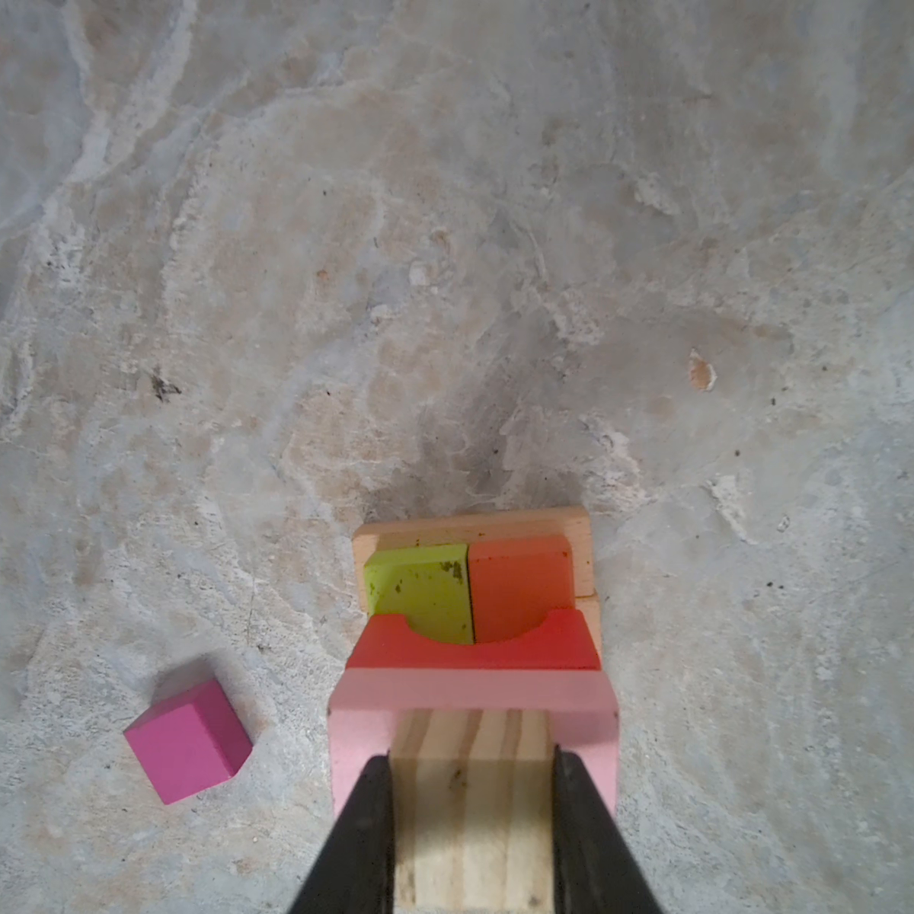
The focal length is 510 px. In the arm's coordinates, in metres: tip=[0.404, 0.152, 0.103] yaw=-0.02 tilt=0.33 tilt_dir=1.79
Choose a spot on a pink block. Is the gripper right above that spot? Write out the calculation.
Pink block: pixel (466, 695)
Spot straight below the gripper: (470, 786)
Offset right in the image ≈ -0.002 m
Offset up in the image ≈ 0.008 m
Image right, in the arm's axes = (cos(yaw), sin(yaw)) = (cos(-0.02), sin(-0.02)) = (1.000, -0.020)
Image up, in the arm's axes = (-sin(yaw), cos(yaw)) = (0.020, 1.000)
Move = offset right · image right + offset up · image up = -0.002 · (1.000, -0.020) + 0.008 · (0.020, 1.000) = (-0.002, 0.008) m
Target = tip + move = (0.404, 0.152) + (-0.002, 0.008) = (0.402, 0.160) m
Distance to move = √((-0.002)² + 0.008²) = 0.008 m
Lined up (within 0.02 m)? 0.008 < 0.02, so yes
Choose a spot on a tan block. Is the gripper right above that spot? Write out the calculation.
Tan block: pixel (466, 838)
Spot straight below the gripper: (470, 786)
Offset right in the image ≈ -0.001 m
Offset up in the image ≈ -0.007 m
Image right, in the arm's axes = (cos(yaw), sin(yaw)) = (cos(-0.02), sin(-0.02)) = (1.000, -0.020)
Image up, in the arm's axes = (-sin(yaw), cos(yaw)) = (0.020, 1.000)
Move = offset right · image right + offset up · image up = -0.001 · (1.000, -0.020) + (-0.007) · (0.020, 1.000) = (-0.001, -0.007) m
Target = tip + move = (0.404, 0.152) + (-0.001, -0.007) = (0.403, 0.145) m
Distance to move = √((-0.001)² + (-0.007)²) = 0.007 m
Lined up (within 0.02 m)? 0.007 < 0.02, so yes
